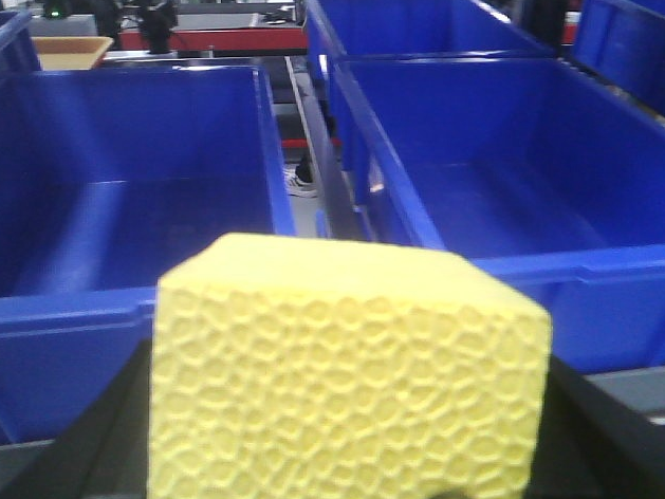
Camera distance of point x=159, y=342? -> 7.7 centimetres
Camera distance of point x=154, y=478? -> 8.1 centimetres
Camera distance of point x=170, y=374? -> 7.8 centimetres
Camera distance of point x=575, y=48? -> 115.2 centimetres
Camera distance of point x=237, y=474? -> 8.0 centimetres
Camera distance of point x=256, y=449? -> 8.0 centimetres
